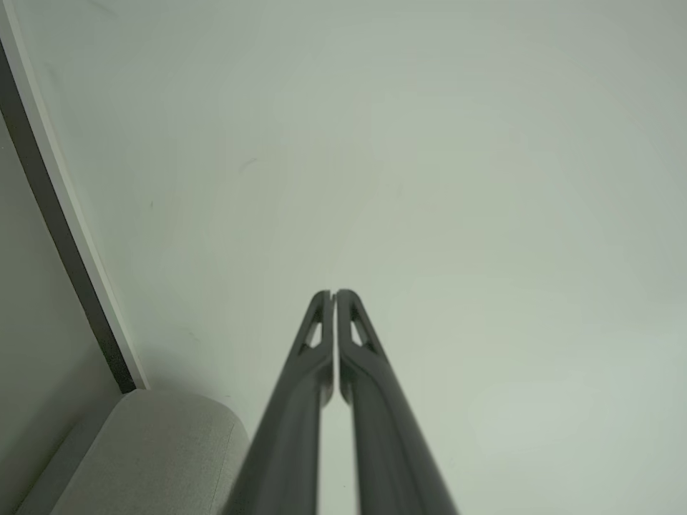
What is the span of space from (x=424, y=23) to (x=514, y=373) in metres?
0.717

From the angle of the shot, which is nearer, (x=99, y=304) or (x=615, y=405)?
(x=99, y=304)

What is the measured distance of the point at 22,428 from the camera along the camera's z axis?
520 mm

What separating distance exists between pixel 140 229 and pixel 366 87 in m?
0.443

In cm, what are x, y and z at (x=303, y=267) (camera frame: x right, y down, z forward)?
(-7.6, 2.0, 64.4)

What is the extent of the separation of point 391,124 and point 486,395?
0.663 meters

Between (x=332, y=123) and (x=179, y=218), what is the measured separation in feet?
0.992

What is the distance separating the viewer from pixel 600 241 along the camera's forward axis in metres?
0.630

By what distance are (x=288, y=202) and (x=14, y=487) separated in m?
0.650

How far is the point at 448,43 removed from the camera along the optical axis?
48.0 cm

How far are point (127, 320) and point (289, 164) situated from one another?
48.5cm

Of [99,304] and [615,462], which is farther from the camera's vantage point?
[615,462]

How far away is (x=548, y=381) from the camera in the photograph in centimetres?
80.5

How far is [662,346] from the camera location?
75.5cm

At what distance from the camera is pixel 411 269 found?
65.4 cm

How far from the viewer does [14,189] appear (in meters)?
0.515

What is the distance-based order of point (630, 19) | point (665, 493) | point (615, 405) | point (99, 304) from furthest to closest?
point (665, 493)
point (615, 405)
point (99, 304)
point (630, 19)

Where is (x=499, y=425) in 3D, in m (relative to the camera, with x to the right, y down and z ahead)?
(0.397, 0.430, 0.881)

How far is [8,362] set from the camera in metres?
0.501

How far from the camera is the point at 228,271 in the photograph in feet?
2.110

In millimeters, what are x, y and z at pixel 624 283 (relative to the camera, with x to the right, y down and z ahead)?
(538, 50, 676)

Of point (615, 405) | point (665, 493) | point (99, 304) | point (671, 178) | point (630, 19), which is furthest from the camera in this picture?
point (665, 493)

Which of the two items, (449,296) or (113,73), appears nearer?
(113,73)
